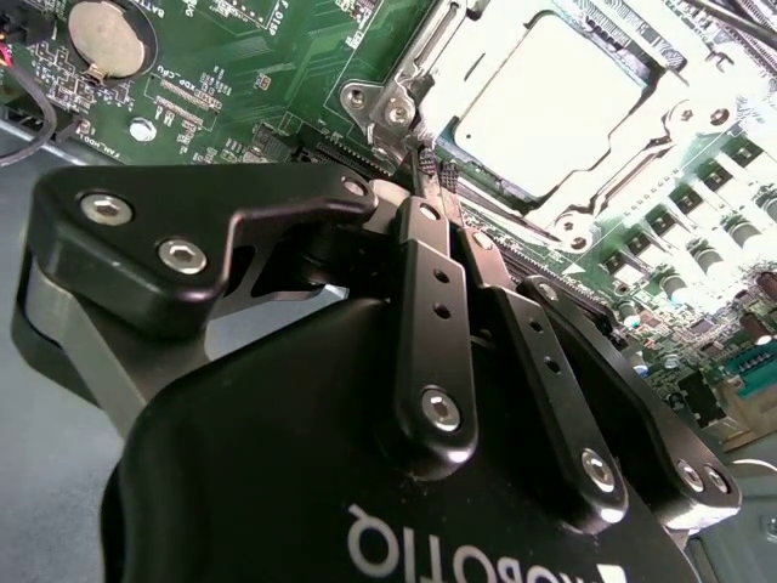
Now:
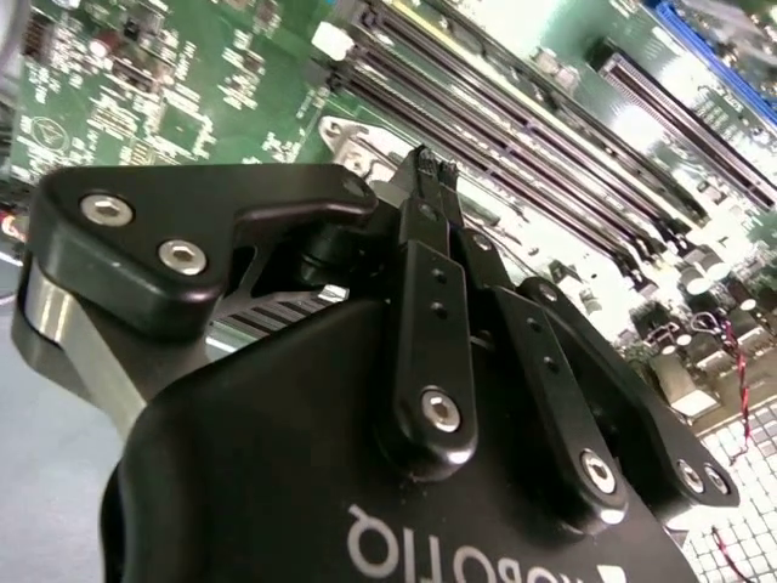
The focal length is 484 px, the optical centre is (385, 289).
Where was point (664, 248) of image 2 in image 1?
out of view
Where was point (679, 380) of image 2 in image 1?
out of view
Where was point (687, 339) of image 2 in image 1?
out of view
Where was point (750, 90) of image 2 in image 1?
out of view
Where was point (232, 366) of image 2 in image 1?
on the gripper
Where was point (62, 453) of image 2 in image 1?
[69, 417]
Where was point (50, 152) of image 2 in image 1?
out of view
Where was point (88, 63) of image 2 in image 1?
out of view
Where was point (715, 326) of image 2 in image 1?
out of view
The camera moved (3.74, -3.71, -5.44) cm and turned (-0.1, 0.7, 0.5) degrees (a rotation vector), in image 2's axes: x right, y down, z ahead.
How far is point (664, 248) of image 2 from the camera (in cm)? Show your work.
In image 1: out of view, so can't triangulate
Estimated depth ~ 18.5 cm
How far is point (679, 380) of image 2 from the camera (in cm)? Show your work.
In image 1: out of view, so can't triangulate
Estimated depth ~ 22.3 cm
